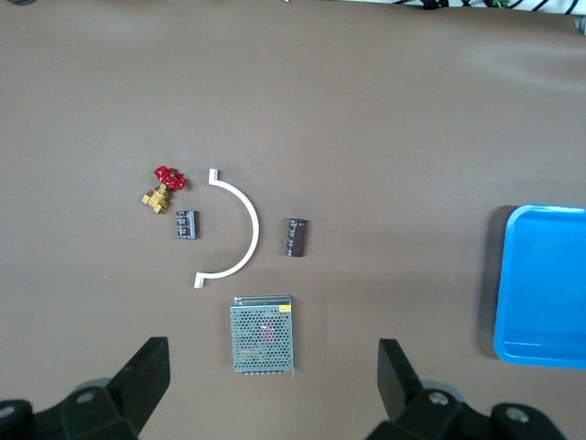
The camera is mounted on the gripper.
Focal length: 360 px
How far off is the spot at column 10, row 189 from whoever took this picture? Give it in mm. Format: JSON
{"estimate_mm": 599}
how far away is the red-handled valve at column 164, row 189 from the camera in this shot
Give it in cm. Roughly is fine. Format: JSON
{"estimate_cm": 57}
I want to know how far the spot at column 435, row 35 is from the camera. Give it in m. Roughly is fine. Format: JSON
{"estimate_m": 0.58}
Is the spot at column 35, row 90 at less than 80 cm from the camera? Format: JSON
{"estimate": true}
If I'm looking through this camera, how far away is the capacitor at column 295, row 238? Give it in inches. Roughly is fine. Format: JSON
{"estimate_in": 23}
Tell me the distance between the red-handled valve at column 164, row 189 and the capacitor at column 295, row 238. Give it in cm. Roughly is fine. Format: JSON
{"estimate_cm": 23}
